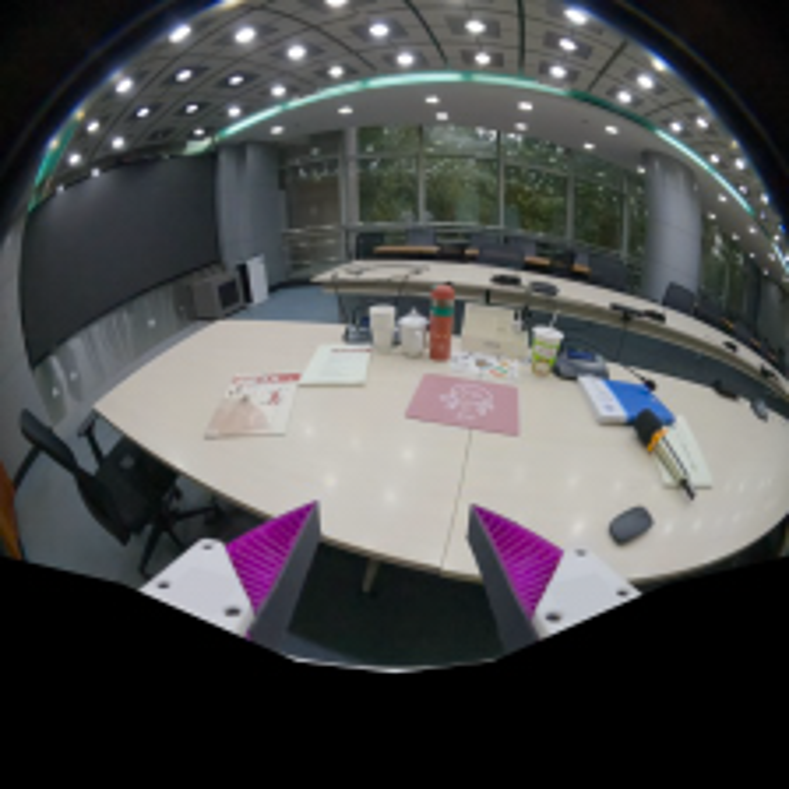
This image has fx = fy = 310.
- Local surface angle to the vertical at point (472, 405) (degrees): 89 deg
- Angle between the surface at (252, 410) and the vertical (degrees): 88 deg
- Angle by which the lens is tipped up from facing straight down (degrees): 57 deg
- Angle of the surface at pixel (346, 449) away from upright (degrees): 90 deg
